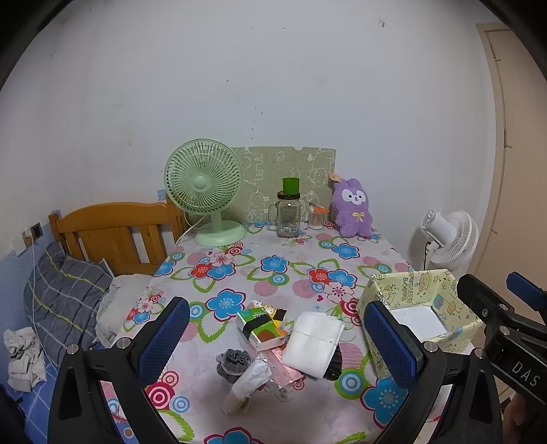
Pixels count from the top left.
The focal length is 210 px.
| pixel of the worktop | (x=284, y=263) |
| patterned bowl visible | 0 |
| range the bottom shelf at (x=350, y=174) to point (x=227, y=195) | not in frame |
